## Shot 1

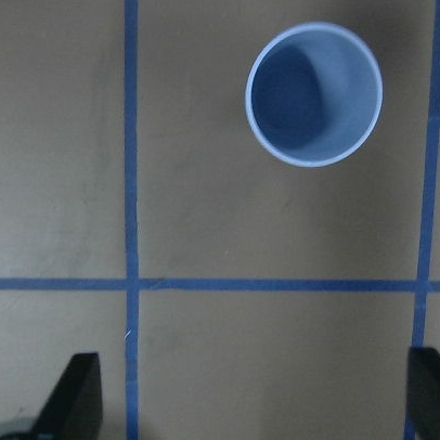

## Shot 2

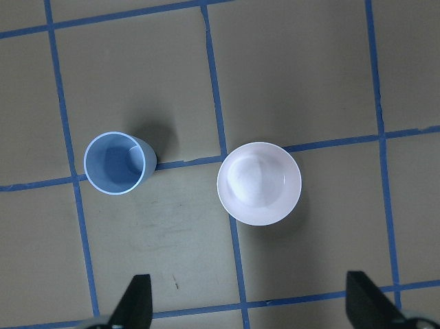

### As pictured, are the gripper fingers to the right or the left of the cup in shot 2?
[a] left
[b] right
[b] right

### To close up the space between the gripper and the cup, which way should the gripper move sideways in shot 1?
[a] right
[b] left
[a] right

